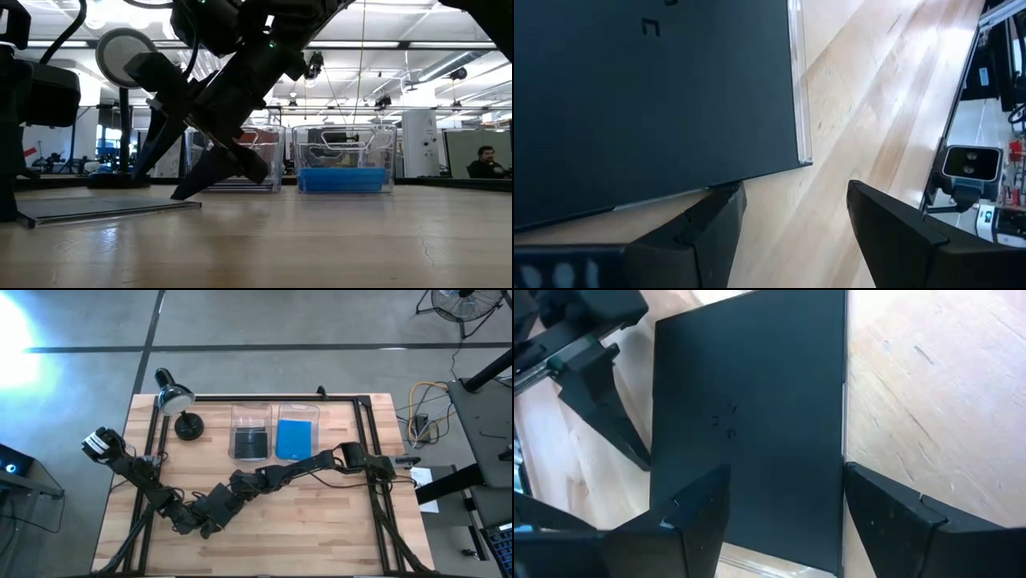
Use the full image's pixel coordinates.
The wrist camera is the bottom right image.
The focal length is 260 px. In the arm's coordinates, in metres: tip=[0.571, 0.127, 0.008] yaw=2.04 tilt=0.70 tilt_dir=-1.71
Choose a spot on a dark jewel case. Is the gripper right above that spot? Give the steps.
Dark jewel case: at (745, 426)
Spot straight below the gripper: (808, 475)
Gap right in the image ≈ -0.037 m
Gap up in the image ≈ 0.023 m
Image right, in the arm's axes = (cos(yaw), sin(yaw)) = (cos(2.04), sin(2.04)) = (-0.452, 0.892)
Image up, in the arm's axes = (-sin(yaw), cos(yaw)) = (-0.892, -0.452)
Move = gap right × image right + gap up × image up = -0.037 × (-0.452, 0.892) + 0.023 × (-0.892, -0.452) = (-0.004, -0.043) m
Goal = tip + move = (0.571, 0.127) + (-0.004, -0.043) = (0.567, 0.084) m
Distance to move = √((-0.004)² + (-0.043)²) = 0.043 m
Lined up (within 0.02 m)? 0.043 ≥ 0.02, so no
